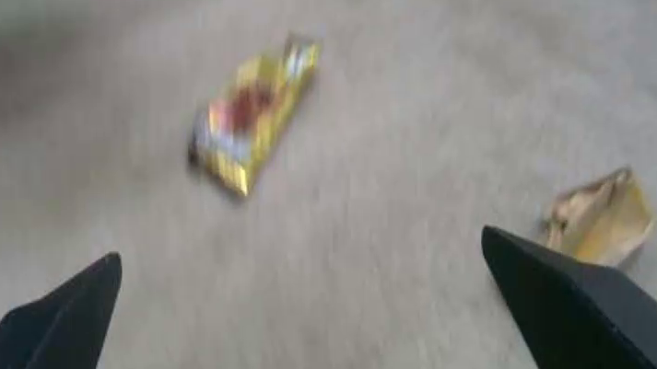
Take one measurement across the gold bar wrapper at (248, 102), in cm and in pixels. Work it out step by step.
Actual size ≈ 7.2 cm
Edges: (226, 90), (288, 125)
Size in pixels = √((288 - 226)² + (125 - 90)²) = 71 px
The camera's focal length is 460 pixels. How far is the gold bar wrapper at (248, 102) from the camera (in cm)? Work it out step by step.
Distance = focal length · actual size / size in pixels = 460 · 7.2 / 71 = 46.6 cm
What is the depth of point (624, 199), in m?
0.41
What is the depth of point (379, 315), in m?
0.37
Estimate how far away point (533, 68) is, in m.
0.62
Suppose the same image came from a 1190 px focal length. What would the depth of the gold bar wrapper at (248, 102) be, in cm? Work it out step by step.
Distance = focal length · actual size / size in pixels = 1190 · 7.2 / 71 = 120.7 cm
